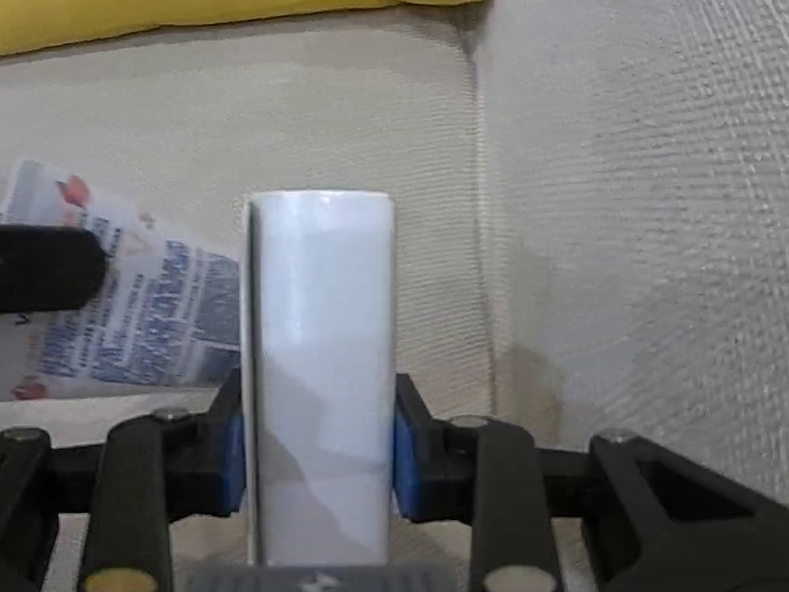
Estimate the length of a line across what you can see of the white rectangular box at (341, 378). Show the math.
True size: about 2.5 cm
Endpoints: (248, 378), (394, 378)
Size in pixels = 394 - 248 = 146 px
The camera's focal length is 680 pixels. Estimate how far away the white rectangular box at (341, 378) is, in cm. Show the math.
Depth = focal length * true size / size in pixels = 680 * 2.5 / 146 = 11.6 cm
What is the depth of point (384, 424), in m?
0.11
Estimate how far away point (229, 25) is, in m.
0.35
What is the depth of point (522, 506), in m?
0.07
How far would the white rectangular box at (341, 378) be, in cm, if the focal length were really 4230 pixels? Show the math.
Depth = focal length * true size / size in pixels = 4230 * 2.5 / 146 = 72.4 cm
